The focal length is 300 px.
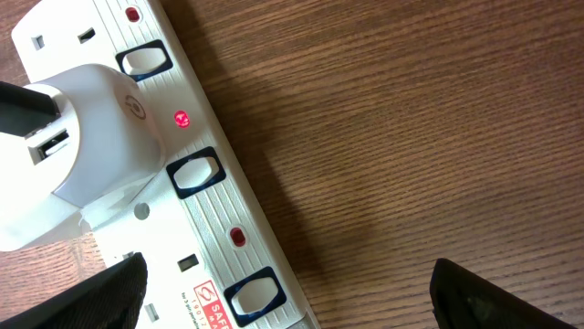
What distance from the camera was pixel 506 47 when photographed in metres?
0.12

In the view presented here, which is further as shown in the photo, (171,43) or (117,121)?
(171,43)

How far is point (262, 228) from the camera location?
0.12 m

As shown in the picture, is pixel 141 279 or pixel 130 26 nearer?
pixel 141 279

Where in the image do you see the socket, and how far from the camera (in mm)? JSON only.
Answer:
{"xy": [219, 219], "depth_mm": 117}

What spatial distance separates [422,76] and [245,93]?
0.08m

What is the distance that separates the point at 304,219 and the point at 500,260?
0.08 metres

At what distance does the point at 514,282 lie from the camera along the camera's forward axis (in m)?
0.12

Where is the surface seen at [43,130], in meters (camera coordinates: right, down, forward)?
(-0.075, -0.010, 0.090)

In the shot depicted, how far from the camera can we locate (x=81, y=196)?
9.2 centimetres

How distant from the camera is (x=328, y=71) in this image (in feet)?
0.44

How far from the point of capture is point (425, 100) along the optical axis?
127 mm

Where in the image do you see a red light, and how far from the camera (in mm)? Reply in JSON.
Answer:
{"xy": [182, 119], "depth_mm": 122}

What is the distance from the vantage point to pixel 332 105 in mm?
134

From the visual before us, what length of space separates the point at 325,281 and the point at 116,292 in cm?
8.3

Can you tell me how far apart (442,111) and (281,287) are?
0.323 ft

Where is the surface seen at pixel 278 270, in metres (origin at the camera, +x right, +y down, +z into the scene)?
(-0.004, 0.042, 0.116)

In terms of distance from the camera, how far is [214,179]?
0.392 feet
